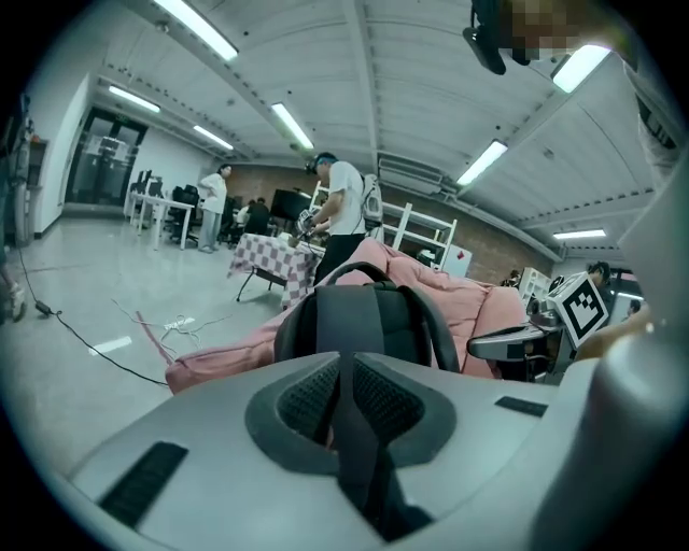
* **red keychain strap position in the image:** red keychain strap not found
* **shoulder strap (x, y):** column 361, row 318
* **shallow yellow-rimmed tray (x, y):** can't see any shallow yellow-rimmed tray
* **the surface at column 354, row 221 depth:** 116 centimeters
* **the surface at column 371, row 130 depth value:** 210 centimeters
